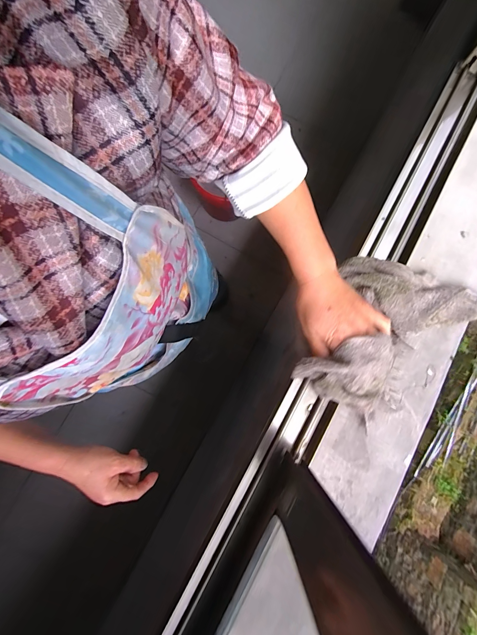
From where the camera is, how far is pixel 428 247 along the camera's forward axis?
47.1 centimetres

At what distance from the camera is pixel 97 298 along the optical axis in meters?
0.231

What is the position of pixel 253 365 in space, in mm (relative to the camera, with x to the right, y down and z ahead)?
(69, 212, 1340)

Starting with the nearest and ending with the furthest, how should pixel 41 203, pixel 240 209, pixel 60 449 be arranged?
pixel 41 203 < pixel 240 209 < pixel 60 449

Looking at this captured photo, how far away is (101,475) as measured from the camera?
0.445 meters

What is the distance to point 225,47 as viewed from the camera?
23.6 centimetres

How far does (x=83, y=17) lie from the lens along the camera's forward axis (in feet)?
0.404

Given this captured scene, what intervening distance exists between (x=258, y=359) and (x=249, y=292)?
30.8cm

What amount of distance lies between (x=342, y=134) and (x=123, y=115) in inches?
110.47

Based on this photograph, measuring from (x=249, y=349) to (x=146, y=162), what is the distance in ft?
3.977

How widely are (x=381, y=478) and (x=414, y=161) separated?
635mm

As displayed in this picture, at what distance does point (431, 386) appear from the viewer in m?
0.447

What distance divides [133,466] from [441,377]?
49.4cm

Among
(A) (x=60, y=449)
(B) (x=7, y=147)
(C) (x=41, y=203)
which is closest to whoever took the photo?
(B) (x=7, y=147)

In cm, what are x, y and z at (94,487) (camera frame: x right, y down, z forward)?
(-21.0, 24.7, 44.4)

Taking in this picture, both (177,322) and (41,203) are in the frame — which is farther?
(177,322)

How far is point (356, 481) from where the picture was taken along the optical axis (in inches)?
16.80

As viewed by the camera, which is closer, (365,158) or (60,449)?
(60,449)

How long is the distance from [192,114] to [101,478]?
0.478m

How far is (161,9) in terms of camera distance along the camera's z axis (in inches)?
6.72

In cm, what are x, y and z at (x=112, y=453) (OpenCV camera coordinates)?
(-19.2, 20.6, 46.2)

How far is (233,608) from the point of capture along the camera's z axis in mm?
330

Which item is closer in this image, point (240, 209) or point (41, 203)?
point (41, 203)
